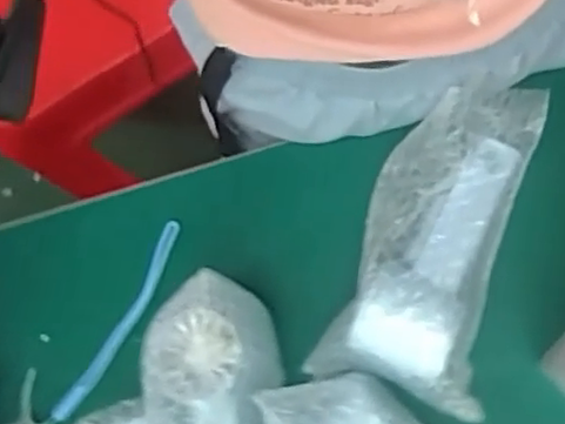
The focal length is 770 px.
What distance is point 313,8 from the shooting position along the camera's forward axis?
0.342m

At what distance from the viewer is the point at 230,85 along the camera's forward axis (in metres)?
0.477

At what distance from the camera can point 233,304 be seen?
1.488 ft

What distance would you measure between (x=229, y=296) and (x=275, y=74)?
0.430 feet

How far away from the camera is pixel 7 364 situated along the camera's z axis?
553mm

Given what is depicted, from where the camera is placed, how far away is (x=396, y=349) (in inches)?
17.67

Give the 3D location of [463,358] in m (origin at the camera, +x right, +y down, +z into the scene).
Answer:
(0.106, 0.084, 0.448)

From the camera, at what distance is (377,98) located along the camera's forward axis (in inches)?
17.93

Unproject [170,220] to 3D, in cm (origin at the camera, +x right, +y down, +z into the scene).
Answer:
(-7.1, 0.3, 54.2)

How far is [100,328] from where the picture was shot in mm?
549

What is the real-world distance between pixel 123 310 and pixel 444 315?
22.2 centimetres

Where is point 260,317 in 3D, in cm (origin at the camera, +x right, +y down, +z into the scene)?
(-1.0, 6.1, 47.6)

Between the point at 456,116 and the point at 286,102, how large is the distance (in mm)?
108

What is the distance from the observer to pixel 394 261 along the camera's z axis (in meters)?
0.455

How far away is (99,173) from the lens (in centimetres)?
89.7
